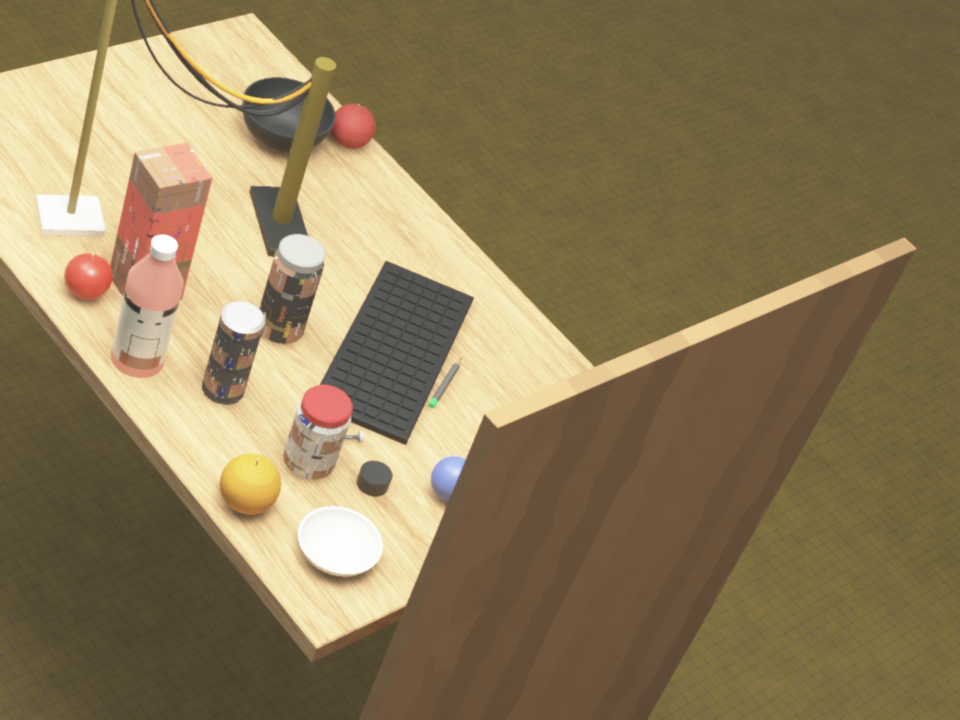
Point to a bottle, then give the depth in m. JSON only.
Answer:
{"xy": [148, 311], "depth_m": 2.450}

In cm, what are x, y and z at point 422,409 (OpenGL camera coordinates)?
(-7.3, -6.3, -261.5)

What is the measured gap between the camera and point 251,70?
118.96 inches

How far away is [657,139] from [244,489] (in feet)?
8.29

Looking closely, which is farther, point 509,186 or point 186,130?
point 509,186

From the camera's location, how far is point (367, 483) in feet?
8.15

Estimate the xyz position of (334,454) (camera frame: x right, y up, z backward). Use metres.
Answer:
(-0.173, -0.113, -2.466)

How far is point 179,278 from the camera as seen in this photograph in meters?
2.45

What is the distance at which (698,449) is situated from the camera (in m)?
2.31

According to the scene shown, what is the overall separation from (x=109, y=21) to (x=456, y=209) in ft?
6.29

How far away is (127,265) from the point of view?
2585 mm

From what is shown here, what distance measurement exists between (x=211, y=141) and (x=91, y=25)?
167.0 cm

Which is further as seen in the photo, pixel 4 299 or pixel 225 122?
pixel 4 299

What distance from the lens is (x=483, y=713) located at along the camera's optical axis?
2.46 meters

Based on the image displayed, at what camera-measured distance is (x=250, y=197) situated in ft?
9.26

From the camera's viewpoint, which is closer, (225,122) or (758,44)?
(225,122)

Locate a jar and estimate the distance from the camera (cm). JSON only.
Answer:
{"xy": [291, 288], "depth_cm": 256.5}

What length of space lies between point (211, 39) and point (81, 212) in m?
0.47

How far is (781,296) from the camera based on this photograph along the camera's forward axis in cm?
219.1
